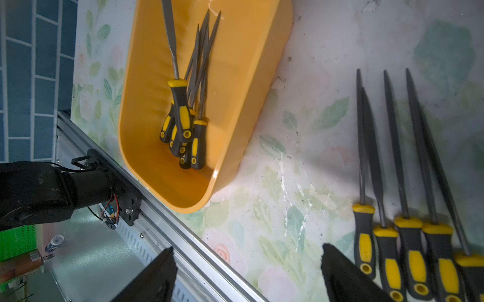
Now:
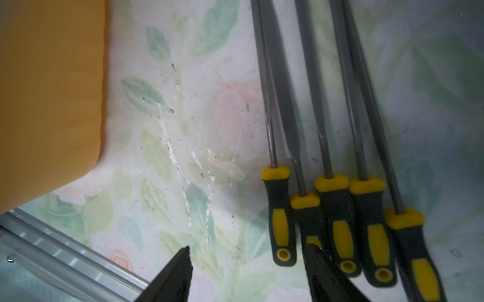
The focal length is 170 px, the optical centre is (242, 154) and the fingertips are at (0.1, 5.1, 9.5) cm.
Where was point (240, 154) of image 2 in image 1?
[335, 192]
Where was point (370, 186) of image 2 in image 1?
[440, 230]
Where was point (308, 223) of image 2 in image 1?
[387, 248]
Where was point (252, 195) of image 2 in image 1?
[339, 222]
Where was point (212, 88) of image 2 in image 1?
[321, 148]
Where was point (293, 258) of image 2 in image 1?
[373, 272]
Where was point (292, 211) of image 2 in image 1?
[374, 237]
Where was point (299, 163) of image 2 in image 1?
[382, 205]
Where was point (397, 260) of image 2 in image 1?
[466, 291]
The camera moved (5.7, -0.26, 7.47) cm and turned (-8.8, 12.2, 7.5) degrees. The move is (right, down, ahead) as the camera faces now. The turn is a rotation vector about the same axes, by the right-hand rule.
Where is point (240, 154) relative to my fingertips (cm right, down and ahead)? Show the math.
Same point in image 1: (335, 192)
Lens distortion: small
Without the rotation = (335, 192) rotated by (8.8, -12.2, -7.5) degrees = (293, 154)
Shift in x = 293 - 240 = 53 px
Pixels from centre = 293 - 242 = 51 px
Depth = (focal length × move right - pixels from centre × move ahead) / shift = (170 × 5.7 - 51 × 7.47) / 53 = (969 - 380.97) / 53 = 588.03 / 53 = 11.1 cm
Right of the camera = (x - centre x) × depth / focal length = (240 - 242) × 11.1 / 170 = -0.1 cm
Down from the camera = (y - centre y) × depth / focal length = (154 - 154) × 11.1 / 170 = 0.0 cm
From the fingertips = (right, down, depth) - fingertips = (-0.1, 0.0, 11.1) - (0.1, 5.1, 9.5) = (-0.2, -5.1, 1.6) cm
Would closing now pinch that exact spot? no
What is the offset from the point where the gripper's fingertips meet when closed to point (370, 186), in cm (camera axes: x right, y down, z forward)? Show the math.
Same point in image 1: (440, 230)
Lens distortion: small, but non-square pixels can throw off triangulation
Depth ≈ 9.0 cm
Right of the camera = (x - centre x) × depth / focal length = (370 - 242) × 9.0 / 170 = 6.8 cm
Down from the camera = (y - centre y) × depth / focal length = (186 - 154) × 9.0 / 170 = 1.7 cm
From the fingertips = (right, down, depth) - fingertips = (6.8, 1.7, 9.0) - (0.1, 5.1, 9.5) = (6.7, -3.4, -0.5) cm
Would closing now pinch that exact spot? no
